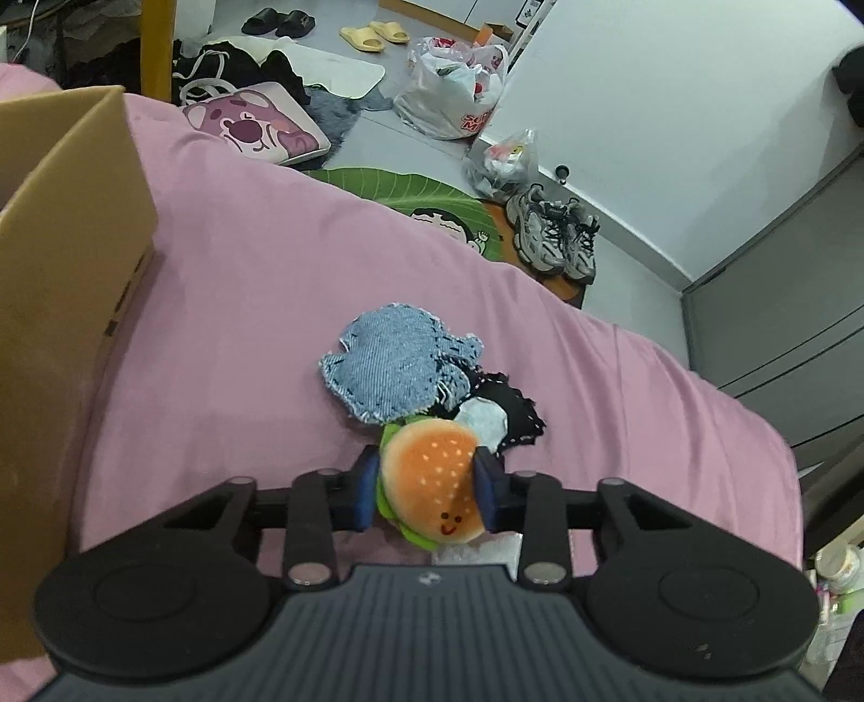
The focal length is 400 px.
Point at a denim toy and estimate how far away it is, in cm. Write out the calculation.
Position in the image: (400, 362)
Edges: (340, 339), (461, 399)
Apparent size = √((461 − 340)² + (399 − 339)²) = 135 px
Actual size ≈ 5.8 cm
Distance = focal length × actual size ÷ apparent size = 400 × 5.8 ÷ 135 = 17.2 cm
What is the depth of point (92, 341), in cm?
11.1
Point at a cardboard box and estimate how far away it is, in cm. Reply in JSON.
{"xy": [94, 267], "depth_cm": 10.4}
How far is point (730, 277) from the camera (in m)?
1.030
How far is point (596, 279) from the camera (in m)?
1.057
